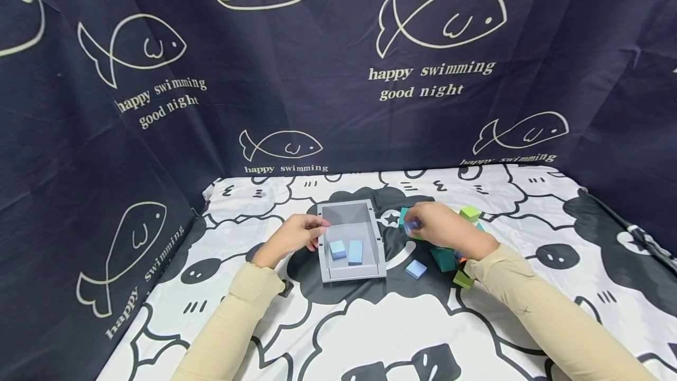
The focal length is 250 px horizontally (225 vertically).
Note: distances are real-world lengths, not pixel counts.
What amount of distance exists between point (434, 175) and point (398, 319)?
452 millimetres

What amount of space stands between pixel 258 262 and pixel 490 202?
0.57 meters

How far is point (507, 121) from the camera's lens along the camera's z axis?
1.982 feet

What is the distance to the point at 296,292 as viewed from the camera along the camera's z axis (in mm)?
481

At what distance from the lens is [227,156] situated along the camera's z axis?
748mm

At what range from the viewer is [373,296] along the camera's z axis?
1.525 ft

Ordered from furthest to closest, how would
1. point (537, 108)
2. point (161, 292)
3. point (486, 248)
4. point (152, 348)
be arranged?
point (537, 108) > point (161, 292) > point (152, 348) > point (486, 248)

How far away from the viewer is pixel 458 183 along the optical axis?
0.69 metres

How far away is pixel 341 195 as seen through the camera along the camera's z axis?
700 mm

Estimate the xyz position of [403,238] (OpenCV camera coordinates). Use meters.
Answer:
(0.159, 0.121, 0.561)

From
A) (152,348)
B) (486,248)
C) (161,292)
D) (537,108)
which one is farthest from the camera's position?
(537,108)

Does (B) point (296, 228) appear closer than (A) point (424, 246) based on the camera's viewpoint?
Yes

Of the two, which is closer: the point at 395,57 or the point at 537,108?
the point at 395,57

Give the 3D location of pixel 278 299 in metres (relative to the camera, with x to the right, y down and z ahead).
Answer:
(-0.103, 0.232, 0.475)

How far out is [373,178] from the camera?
2.416 feet

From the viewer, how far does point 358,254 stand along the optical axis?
20.75 inches

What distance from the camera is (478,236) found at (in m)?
0.38

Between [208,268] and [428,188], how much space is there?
585 millimetres

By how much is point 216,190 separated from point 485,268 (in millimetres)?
716

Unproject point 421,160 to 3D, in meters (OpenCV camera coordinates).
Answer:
(0.253, -0.092, 0.704)

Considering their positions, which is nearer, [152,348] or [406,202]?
[152,348]

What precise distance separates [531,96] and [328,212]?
21.51 inches

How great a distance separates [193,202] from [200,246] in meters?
0.18
